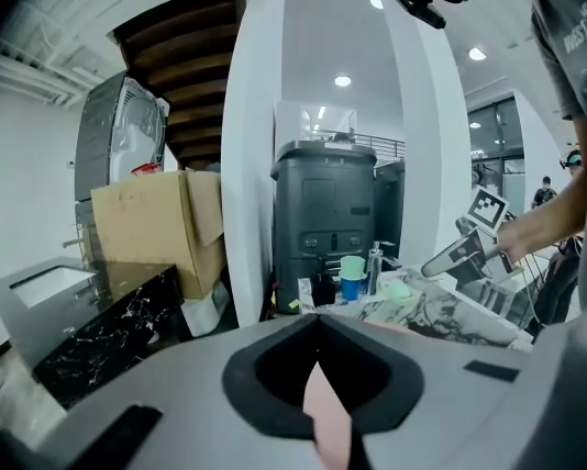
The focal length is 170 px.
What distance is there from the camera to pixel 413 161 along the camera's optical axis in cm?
61.4

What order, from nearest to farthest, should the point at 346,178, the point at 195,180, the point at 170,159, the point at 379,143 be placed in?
the point at 195,180
the point at 346,178
the point at 170,159
the point at 379,143

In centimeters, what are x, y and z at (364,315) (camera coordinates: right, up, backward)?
(20.7, -24.4, -43.7)

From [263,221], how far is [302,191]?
48.7cm

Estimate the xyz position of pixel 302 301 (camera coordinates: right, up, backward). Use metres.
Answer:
(0.021, -0.167, -0.399)

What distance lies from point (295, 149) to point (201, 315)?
104.2cm

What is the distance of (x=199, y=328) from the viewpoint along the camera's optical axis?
2.875ft

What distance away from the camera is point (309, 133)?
1802mm

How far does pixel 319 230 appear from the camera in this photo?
809 millimetres

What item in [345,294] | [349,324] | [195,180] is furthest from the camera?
[195,180]

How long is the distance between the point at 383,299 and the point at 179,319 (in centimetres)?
70.8

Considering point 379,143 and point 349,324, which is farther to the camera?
point 379,143

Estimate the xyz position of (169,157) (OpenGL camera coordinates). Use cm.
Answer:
(-181.2, 110.4, -204.3)

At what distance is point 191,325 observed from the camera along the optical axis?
2.803ft

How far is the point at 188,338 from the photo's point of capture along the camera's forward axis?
556 millimetres

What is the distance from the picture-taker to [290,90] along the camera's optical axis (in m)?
3.297

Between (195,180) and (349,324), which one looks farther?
(195,180)

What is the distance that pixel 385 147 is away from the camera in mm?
4098

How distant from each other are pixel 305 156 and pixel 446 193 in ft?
2.085

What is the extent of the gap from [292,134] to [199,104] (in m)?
1.212

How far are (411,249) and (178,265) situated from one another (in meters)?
0.980

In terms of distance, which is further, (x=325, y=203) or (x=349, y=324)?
(x=325, y=203)

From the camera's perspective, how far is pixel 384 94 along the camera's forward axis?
3.203 m
